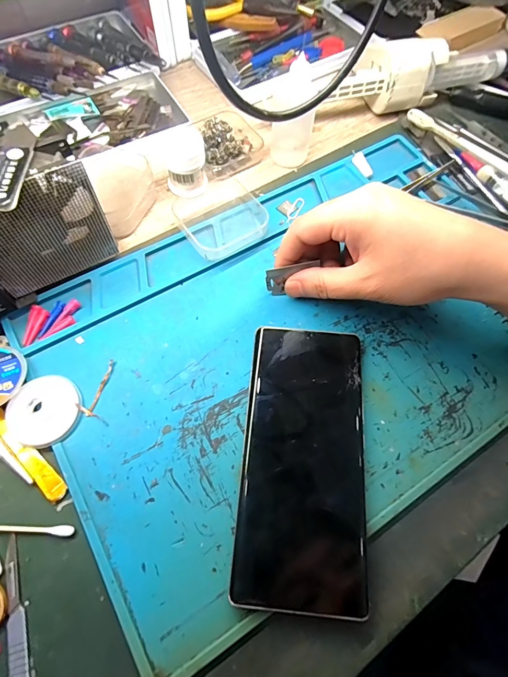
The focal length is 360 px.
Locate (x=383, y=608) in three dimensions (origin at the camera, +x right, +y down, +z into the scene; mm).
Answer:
(70, 146, 193)

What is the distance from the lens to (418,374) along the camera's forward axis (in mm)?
248

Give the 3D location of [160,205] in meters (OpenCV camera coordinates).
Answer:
(-0.081, -0.115, 0.311)

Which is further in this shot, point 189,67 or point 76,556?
point 189,67

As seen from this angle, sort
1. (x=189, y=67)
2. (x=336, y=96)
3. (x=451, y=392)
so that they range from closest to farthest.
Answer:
1. (x=451, y=392)
2. (x=336, y=96)
3. (x=189, y=67)

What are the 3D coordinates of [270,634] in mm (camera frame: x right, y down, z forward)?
(9, 156, 189)

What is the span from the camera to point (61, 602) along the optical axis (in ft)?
0.628

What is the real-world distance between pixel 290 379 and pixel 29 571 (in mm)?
182

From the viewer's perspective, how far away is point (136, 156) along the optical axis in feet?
0.940

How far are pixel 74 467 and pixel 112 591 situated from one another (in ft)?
0.230

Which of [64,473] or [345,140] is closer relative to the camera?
[64,473]

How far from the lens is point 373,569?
0.202m

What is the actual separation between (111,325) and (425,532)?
0.796 ft

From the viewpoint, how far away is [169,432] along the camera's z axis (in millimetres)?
227

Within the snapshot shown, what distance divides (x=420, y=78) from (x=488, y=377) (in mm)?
287

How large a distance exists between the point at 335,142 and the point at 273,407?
27.4 cm

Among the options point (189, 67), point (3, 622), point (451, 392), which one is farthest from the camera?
point (189, 67)

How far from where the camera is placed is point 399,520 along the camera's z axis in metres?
0.212

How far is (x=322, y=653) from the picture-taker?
0.184 meters

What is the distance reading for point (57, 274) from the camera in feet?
0.851

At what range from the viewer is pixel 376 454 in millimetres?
227

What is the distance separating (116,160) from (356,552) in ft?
1.069
